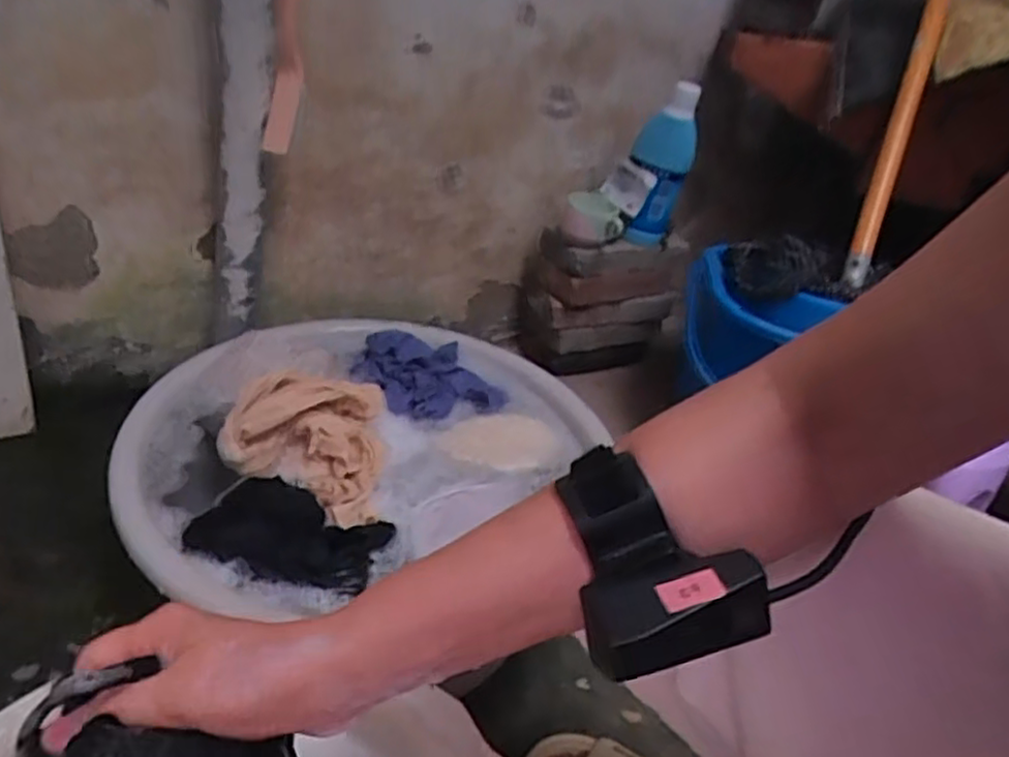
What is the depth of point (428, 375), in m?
0.851
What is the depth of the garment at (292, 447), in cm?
70.9
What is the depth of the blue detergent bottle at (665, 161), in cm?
116.5
